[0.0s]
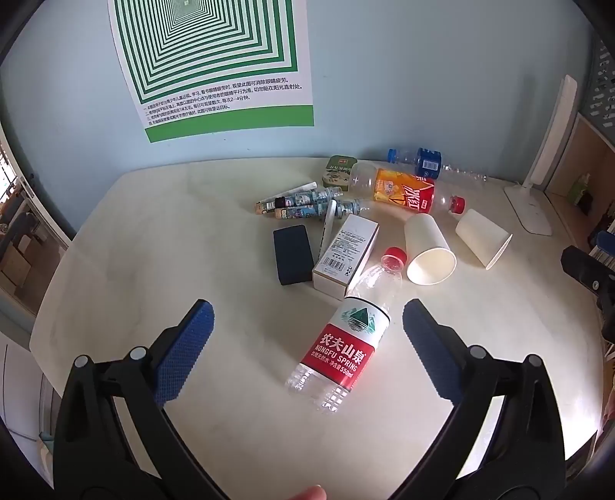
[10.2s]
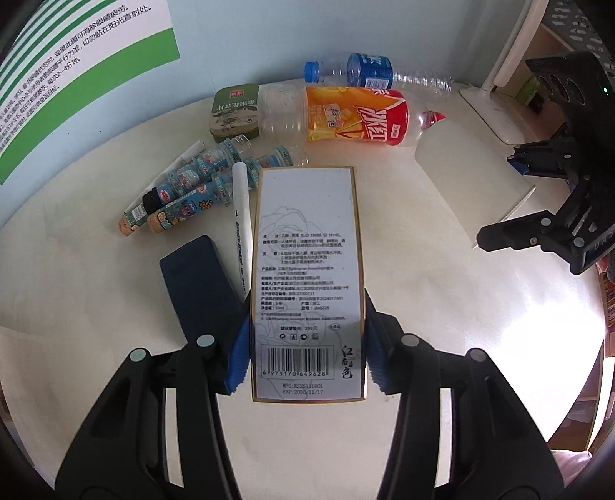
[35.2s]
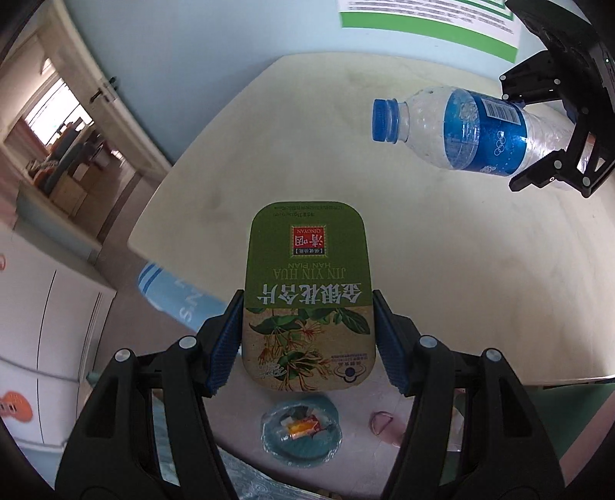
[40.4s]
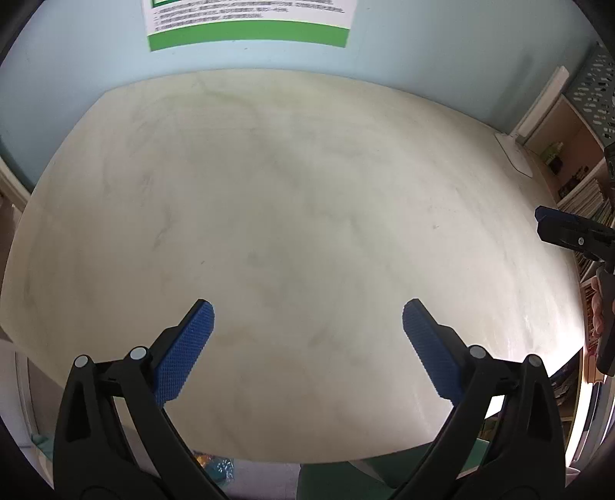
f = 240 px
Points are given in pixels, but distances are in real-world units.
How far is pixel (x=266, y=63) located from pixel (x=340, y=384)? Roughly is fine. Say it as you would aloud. six hundred sixty-one millimetres
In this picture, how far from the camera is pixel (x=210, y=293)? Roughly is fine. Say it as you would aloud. two hundred twenty-two millimetres
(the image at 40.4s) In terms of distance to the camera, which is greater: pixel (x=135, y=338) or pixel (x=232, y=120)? pixel (x=232, y=120)
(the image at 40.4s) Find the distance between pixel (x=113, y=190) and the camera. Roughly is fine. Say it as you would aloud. two hundred fifty-seven millimetres
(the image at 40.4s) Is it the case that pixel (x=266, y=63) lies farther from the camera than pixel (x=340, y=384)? yes
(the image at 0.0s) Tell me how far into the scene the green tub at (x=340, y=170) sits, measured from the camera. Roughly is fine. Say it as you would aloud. four hundred sixty-one millimetres
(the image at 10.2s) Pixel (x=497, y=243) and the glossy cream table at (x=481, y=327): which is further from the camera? the glossy cream table at (x=481, y=327)
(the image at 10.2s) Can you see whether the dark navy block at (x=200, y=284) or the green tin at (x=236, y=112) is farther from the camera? the green tin
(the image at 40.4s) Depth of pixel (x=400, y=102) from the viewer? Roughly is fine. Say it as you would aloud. four hundred fifty-eight millimetres
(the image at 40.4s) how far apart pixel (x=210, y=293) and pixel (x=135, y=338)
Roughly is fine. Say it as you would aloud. one hundred two millimetres
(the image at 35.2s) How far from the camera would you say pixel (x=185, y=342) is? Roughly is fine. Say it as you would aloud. sixty-nine millimetres
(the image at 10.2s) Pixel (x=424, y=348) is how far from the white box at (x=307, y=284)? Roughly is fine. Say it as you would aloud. fifty-four millimetres
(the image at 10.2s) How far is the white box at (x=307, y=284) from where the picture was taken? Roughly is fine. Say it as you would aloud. ninety-nine millimetres
